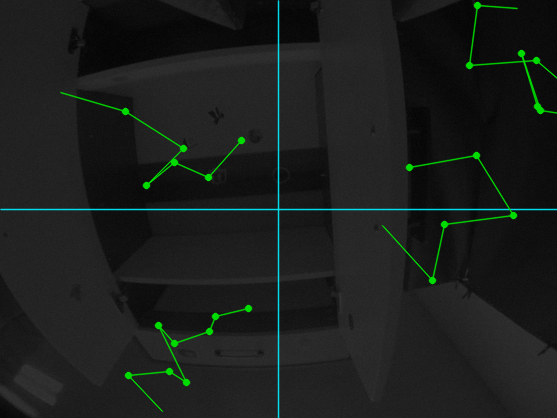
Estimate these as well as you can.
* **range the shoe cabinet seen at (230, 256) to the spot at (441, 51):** 1147 millimetres
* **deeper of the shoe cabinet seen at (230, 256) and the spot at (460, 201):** the spot at (460, 201)
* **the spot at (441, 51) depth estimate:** 847 millimetres
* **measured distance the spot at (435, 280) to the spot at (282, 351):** 1095 millimetres
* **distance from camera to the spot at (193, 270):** 656 millimetres
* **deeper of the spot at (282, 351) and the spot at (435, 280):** the spot at (435, 280)
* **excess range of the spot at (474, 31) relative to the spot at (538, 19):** 338 millimetres
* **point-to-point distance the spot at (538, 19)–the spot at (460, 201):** 979 millimetres
